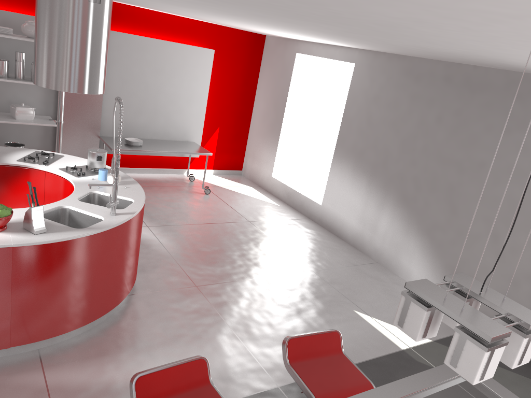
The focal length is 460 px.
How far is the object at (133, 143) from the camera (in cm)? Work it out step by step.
Edges: (125, 142), (142, 143)
Actual size: about 25.6 cm
Size in the image = sqrt((142 - 125)^2 + (143 - 142)^2) = 17 px
Distance = focal length * actual size / size in the image = 460 * 25.6 / 17 = 692.7 cm
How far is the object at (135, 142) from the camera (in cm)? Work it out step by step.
Edges: (125, 141), (142, 142)
Actual size: about 26.1 cm
Size in the image = sqrt((142 - 125)^2 + (142 - 141)^2) = 17 px
Distance = focal length * actual size / size in the image = 460 * 26.1 / 17 = 706.2 cm
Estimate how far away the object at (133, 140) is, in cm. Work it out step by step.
Edges: (125, 139), (142, 141)
Actual size: about 25.9 cm
Size in the image = sqrt((142 - 125)^2 + (141 - 139)^2) = 17 px
Distance = focal length * actual size / size in the image = 460 * 25.9 / 17 = 700.8 cm
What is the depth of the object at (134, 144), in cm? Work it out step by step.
Edges: (125, 143), (142, 143)
Actual size: about 26.0 cm
Size in the image = 142 - 125 = 17 px
Distance = focal length * actual size / size in the image = 460 * 26.0 / 17 = 703.5 cm
